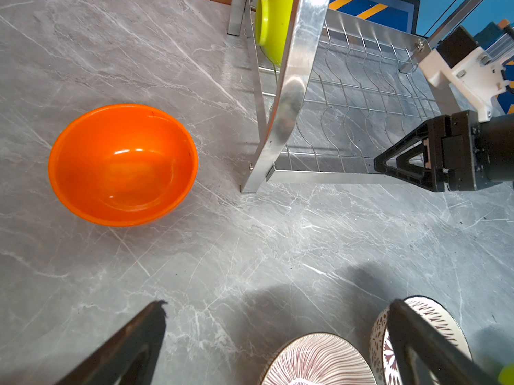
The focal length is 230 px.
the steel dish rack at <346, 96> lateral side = right
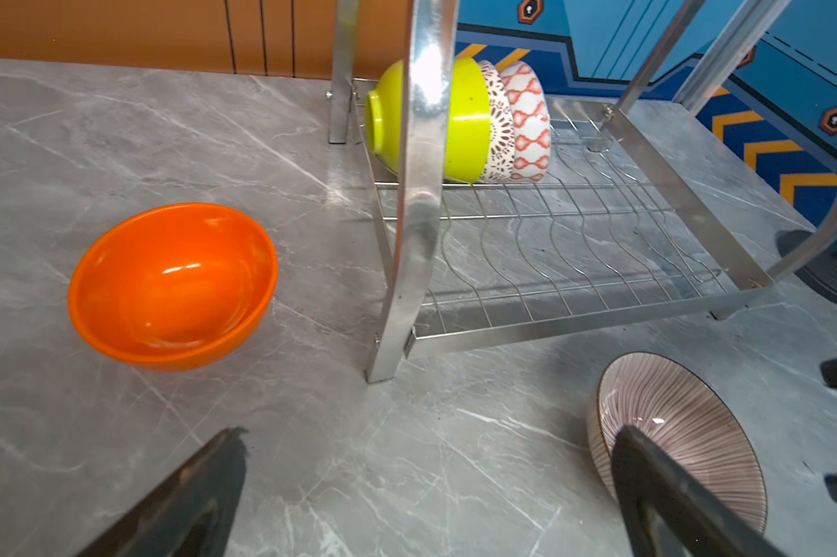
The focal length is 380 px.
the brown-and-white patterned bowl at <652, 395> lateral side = right
